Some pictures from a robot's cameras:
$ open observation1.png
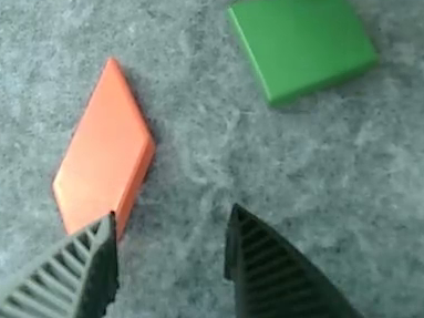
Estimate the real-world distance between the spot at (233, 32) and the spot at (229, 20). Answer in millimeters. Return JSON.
{"result_mm": 4}
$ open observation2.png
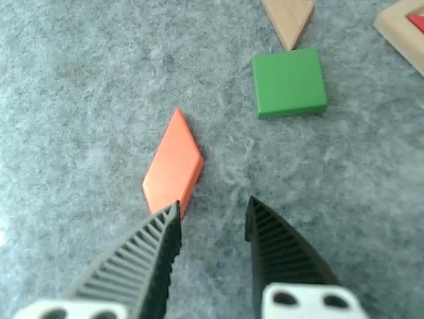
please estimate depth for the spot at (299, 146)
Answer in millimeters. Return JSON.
{"result_mm": 145}
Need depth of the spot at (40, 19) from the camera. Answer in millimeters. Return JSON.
{"result_mm": 195}
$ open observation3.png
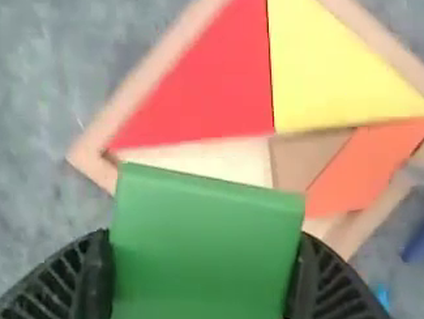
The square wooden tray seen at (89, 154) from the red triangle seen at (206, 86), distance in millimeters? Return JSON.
{"result_mm": 57}
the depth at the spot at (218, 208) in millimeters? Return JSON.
{"result_mm": 123}
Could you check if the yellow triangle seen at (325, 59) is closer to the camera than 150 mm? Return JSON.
{"result": false}
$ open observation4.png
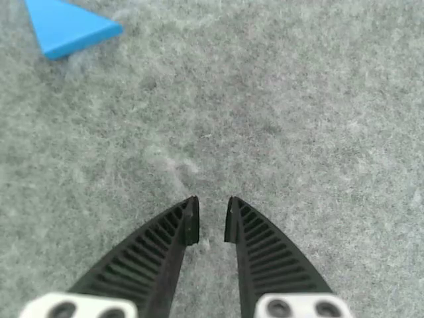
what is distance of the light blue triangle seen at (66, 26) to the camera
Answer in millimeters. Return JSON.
{"result_mm": 136}
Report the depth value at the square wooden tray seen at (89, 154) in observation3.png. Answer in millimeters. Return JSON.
{"result_mm": 247}
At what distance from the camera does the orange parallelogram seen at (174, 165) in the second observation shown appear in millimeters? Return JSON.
{"result_mm": 144}
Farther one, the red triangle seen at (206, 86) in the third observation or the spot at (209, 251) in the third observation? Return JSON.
{"result": "red triangle seen at (206, 86) in the third observation"}
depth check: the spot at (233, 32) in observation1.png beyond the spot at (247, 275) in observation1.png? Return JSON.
{"result": true}
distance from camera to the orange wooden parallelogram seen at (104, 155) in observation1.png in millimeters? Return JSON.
{"result_mm": 143}
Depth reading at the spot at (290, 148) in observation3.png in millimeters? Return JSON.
{"result_mm": 255}
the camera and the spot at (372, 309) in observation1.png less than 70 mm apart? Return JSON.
{"result": false}
